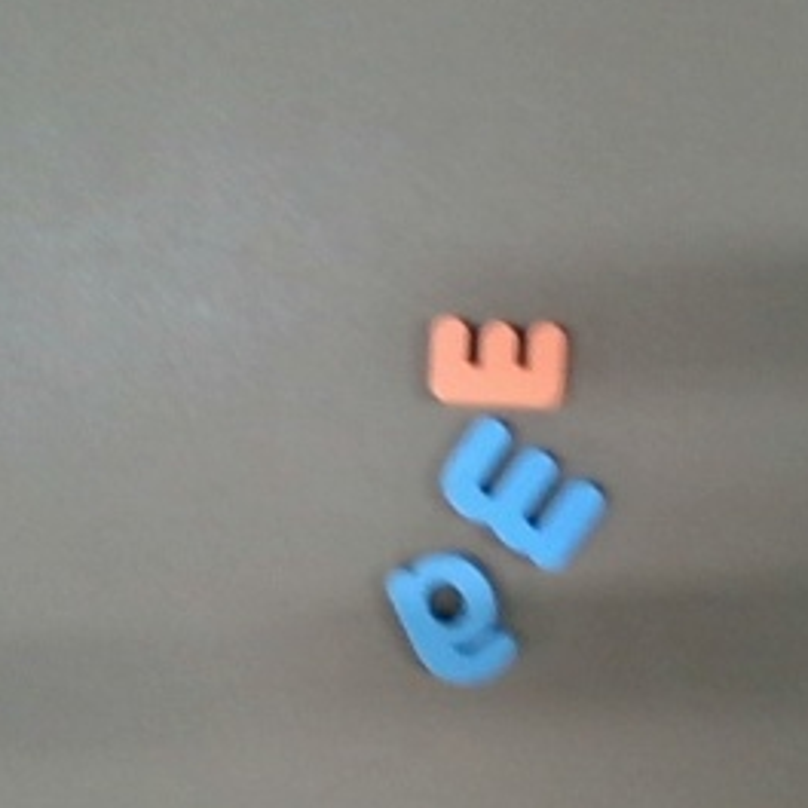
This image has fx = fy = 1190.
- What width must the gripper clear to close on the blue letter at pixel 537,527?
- It's about 2.3 cm across.
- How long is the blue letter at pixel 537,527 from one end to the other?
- About 3.9 cm.
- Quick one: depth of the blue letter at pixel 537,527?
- It's about 29.6 cm away.
